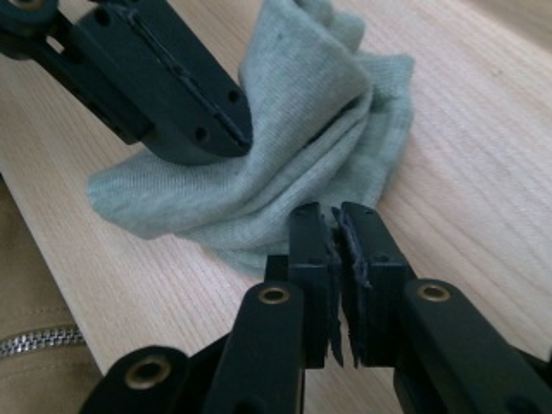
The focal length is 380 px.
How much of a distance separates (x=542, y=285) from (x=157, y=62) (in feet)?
0.354

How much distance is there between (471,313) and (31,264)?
0.175 meters

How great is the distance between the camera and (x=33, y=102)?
0.563 feet

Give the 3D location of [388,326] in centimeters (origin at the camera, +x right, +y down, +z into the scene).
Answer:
(1.9, 2.0, 6.3)

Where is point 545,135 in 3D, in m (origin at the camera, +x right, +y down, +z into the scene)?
(0.080, -0.021, 0.105)

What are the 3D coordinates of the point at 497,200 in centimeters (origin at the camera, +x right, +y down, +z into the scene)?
(6.4, -0.2, 10.4)

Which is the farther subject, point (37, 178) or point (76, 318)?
point (37, 178)

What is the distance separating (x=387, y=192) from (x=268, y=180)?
1.77 inches

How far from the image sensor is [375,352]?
0.064 metres

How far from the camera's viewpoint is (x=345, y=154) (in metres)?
0.086

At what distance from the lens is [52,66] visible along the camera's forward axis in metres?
0.072

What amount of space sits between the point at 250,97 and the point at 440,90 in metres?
0.067

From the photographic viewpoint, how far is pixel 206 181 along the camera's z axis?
9.3 centimetres

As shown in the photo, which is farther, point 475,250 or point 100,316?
point 100,316

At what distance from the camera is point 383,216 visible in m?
0.112

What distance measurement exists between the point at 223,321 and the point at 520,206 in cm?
9.5

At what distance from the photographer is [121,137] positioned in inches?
3.24

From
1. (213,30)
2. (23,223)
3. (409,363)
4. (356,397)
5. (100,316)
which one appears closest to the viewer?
(409,363)

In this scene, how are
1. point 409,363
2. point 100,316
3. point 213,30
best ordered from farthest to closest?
point 213,30
point 100,316
point 409,363

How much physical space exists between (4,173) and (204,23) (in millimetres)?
106

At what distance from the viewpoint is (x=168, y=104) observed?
7.5 cm

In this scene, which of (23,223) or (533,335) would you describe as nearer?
(533,335)

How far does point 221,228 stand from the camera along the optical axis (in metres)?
0.103
